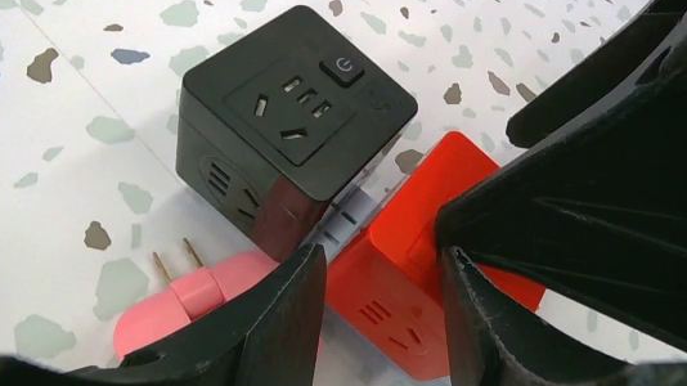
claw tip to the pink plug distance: 84 mm
